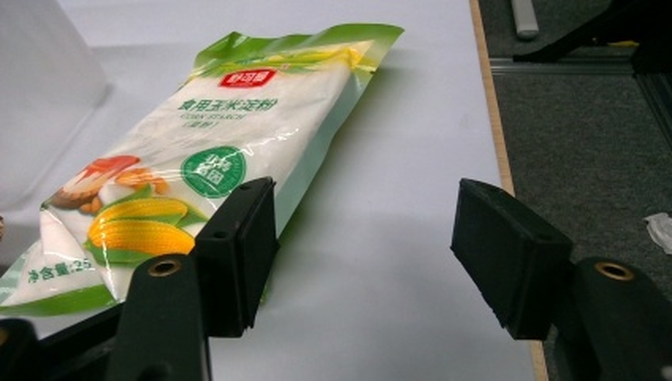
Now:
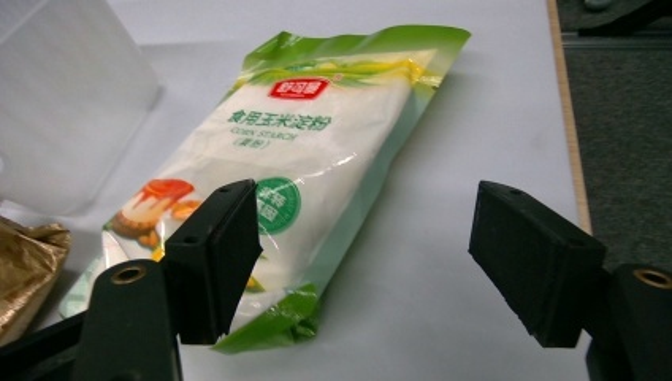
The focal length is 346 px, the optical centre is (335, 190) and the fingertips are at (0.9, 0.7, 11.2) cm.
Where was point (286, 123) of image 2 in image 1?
[235, 107]
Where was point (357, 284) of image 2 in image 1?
[305, 251]
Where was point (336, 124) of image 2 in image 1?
[282, 104]
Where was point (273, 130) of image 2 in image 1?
[222, 113]
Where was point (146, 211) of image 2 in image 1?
[89, 183]
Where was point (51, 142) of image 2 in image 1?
out of view
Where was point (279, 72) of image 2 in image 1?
[230, 66]
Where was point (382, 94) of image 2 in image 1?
[325, 77]
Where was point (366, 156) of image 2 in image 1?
[310, 128]
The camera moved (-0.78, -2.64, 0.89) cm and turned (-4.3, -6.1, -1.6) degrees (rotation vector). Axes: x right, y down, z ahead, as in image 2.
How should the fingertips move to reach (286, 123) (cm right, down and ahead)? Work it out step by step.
Match in image 1: (235, 107)
Lens distortion: small
With the camera's turn undone = (235, 107) rotated by (4.3, 6.1, 1.6) degrees = (275, 79)
Parallax in y = 79 − 123 = -44 px
Pixels from centre = 79 − 190 = -111 px
Depth = (focal length × move down − pixels from centre × move ahead) / parallax = (346 × (-2.64) − (-111) × 0.89) / (-44) = (-913.44 − (-98.79)) / (-44) = -814.65 / (-44) = 18.5 cm
Right of the camera = (x − centre x) × depth / focal length = (286 − 335) × 18.5 / 346 = -2.6 cm
Down from the camera = (y − centre y) × depth / focal length = (123 − 190) × 18.5 / 346 = -3.6 cm
From the fingertips = (right, down, depth) − fingertips = (-2.6, -3.6, 18.5) − (0.9, 0.7, 11.2) = (-3.5, -4.3, 7.3) cm
Between the fingers? no
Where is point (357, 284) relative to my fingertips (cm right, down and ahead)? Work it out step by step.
Match in image 1: (305, 251)
Lens distortion: small
With the camera's turn undone = (305, 251) rotated by (4.3, 6.1, 1.6) degrees = (341, 224)
Parallax in y = 224 − 284 = -60 px
Pixels from centre = 224 − 190 = 34 px
Depth = (focal length × move down − pixels from centre × move ahead) / parallax = (346 × (-2.64) − 34 × 0.89) / (-60) = (-913.44 − 30.26) / (-60) = -943.7 / (-60) = 15.7 cm
Right of the camera = (x − centre x) × depth / focal length = (357 − 335) × 15.7 / 346 = 1.0 cm
Down from the camera = (y − centre y) × depth / focal length = (284 − 190) × 15.7 / 346 = 4.3 cm
From the fingertips = (right, down, depth) − fingertips = (1.0, 4.3, 15.7) − (0.9, 0.7, 11.2) = (0.1, 3.6, 4.5) cm
Between the fingers? no
